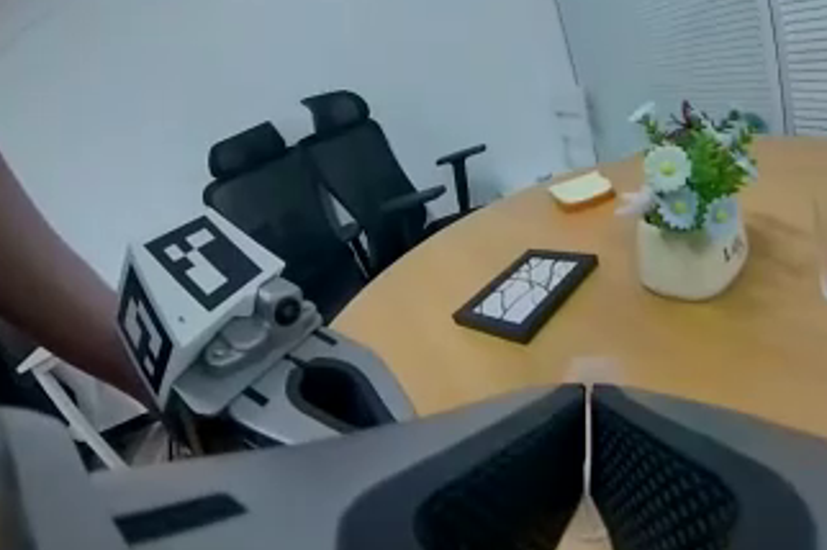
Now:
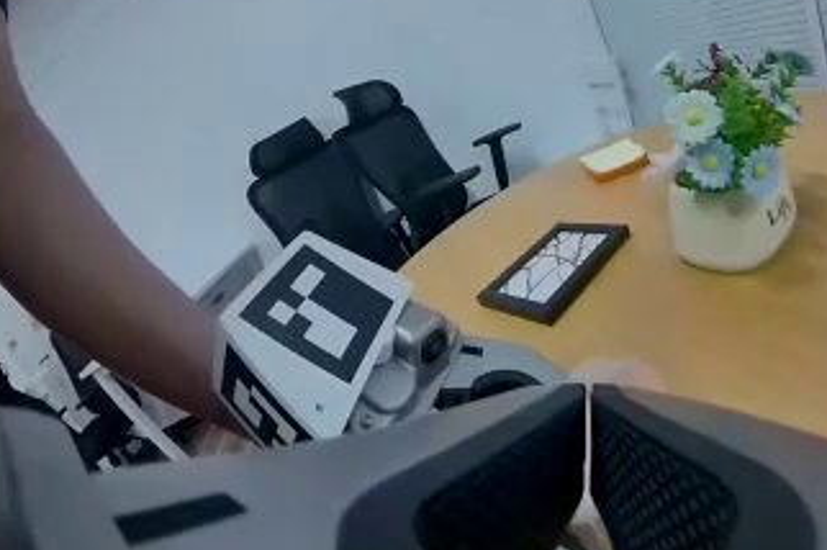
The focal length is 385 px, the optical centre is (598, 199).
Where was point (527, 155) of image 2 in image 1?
[489, 177]
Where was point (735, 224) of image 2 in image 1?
[696, 259]
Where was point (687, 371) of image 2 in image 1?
[652, 385]
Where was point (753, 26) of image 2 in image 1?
[715, 65]
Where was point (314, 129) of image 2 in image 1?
[277, 135]
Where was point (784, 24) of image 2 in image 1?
[744, 65]
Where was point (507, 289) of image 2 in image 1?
[482, 309]
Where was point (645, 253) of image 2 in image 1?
[611, 280]
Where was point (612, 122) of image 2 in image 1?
[574, 150]
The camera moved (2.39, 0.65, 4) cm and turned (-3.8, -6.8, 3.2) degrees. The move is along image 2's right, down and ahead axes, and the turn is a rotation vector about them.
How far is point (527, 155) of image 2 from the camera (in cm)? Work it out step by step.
Same point in image 1: (489, 177)
Lens distortion: small
Without the rotation = (489, 177) rotated by (3.8, 6.8, -3.2) degrees = (535, 157)
Shift in x = 535 - 527 = 8 px, too small to triangulate
Depth ≈ 192.7 cm
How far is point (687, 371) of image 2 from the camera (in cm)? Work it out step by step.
Same point in image 1: (652, 385)
Lens distortion: too large to triangulate
Depth ≈ 25.3 cm
